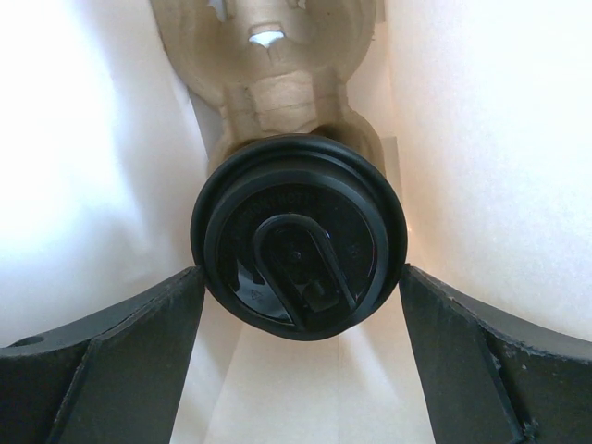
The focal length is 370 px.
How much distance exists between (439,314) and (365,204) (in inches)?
1.75

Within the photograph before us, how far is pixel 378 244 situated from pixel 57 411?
0.104 m

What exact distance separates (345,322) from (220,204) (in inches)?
2.64

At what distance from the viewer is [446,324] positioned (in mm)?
101

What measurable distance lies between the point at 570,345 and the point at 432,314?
0.044m

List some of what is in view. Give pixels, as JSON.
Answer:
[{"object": "moulded cardboard carrier", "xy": [278, 92]}]

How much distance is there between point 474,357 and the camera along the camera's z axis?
85 mm

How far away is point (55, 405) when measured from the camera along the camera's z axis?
62 mm

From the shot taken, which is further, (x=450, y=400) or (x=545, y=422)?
(x=450, y=400)

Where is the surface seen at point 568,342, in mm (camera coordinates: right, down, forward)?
(53, 23, 71)

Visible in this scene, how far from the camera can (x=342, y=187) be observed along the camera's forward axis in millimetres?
127

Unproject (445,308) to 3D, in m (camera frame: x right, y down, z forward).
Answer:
(0.040, 0.022, 0.101)

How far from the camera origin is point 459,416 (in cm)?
9.3

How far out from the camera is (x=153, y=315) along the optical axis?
0.101m

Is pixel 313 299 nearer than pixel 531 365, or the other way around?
pixel 531 365

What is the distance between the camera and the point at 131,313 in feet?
0.308

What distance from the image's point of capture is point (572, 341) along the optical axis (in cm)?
7.2

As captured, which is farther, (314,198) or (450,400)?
(314,198)
